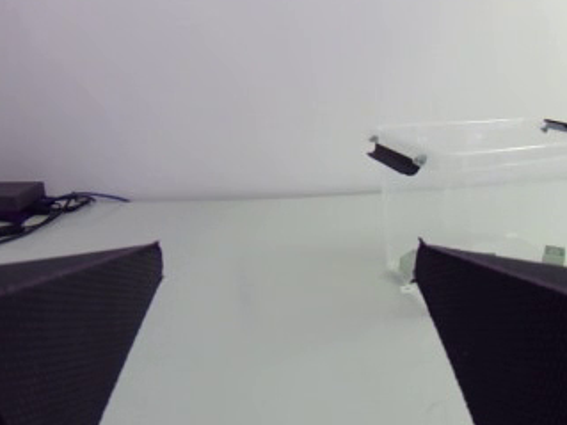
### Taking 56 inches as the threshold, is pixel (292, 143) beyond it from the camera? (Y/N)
N

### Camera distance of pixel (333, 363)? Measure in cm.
34.6 centimetres

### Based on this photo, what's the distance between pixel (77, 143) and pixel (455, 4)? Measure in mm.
839 millimetres

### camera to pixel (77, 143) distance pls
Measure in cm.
76.8 centimetres

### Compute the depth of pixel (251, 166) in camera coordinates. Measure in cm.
79.0 centimetres

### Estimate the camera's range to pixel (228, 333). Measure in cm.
39.7 centimetres

